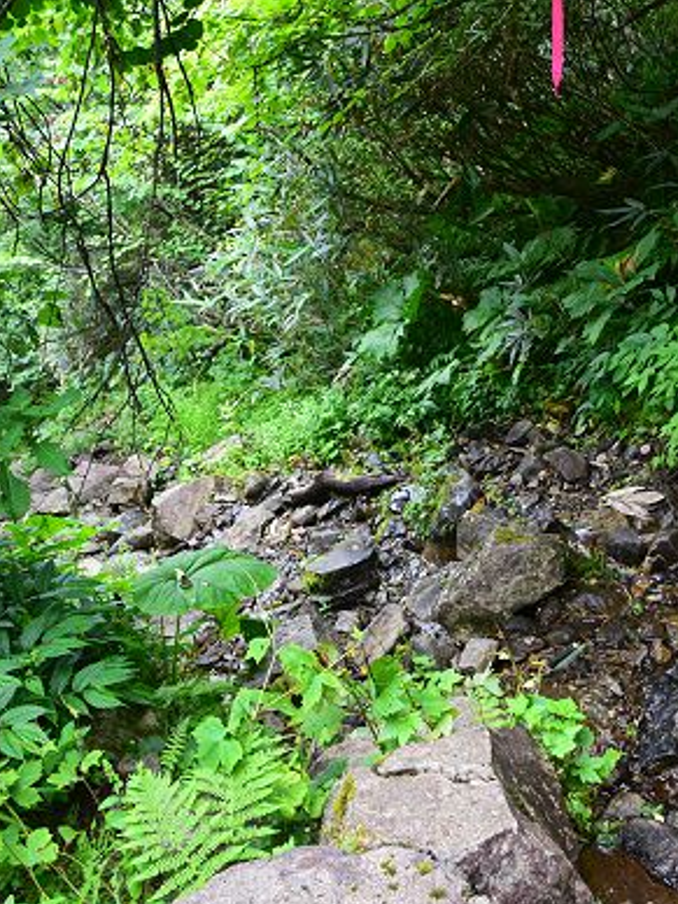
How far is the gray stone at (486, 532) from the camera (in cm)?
427.9
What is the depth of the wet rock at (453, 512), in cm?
450.4
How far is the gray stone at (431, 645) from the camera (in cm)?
360.8
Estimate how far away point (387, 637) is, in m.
3.77
